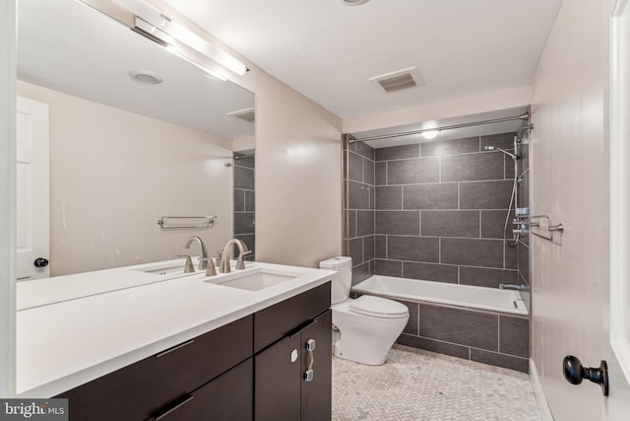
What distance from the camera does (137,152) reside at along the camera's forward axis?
1.34 metres

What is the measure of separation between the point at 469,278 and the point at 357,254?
1.25 m

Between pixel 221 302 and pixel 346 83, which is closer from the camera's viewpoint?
pixel 221 302

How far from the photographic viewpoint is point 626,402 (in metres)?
0.49

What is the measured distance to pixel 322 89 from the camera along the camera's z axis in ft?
7.84

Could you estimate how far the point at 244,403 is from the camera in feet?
3.42

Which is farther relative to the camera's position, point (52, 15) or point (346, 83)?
point (346, 83)

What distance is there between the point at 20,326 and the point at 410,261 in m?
3.44

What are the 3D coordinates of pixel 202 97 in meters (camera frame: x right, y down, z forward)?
(-0.63, -0.64, 1.67)

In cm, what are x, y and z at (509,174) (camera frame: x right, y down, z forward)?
(202, -38, 310)

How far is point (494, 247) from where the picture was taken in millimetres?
3176

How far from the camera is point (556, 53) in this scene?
1.51 m

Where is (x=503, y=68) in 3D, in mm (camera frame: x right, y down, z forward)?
(1299, -977, 2055)

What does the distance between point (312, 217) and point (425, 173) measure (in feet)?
5.62

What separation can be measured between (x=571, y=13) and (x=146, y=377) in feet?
6.73

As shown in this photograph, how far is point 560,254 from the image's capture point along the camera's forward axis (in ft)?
4.57

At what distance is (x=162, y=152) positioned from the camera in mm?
1462

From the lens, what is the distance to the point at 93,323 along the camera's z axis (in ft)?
2.87

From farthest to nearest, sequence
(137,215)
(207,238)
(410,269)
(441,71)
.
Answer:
(410,269), (441,71), (207,238), (137,215)

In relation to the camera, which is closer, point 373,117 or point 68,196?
point 68,196

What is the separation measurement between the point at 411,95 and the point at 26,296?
8.71ft

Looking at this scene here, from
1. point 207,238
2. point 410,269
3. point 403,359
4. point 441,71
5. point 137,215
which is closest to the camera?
point 137,215

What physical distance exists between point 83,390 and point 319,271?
1160mm
